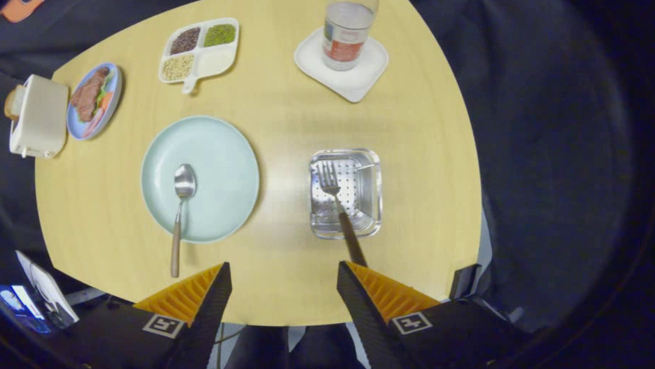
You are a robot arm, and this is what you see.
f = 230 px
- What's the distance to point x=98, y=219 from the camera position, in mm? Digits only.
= 297
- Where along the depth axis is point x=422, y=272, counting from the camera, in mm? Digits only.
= 337
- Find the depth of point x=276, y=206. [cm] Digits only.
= 32.6
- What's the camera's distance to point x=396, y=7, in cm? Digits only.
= 34.5
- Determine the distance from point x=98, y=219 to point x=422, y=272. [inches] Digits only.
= 25.1
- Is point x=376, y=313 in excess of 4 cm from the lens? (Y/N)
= Y
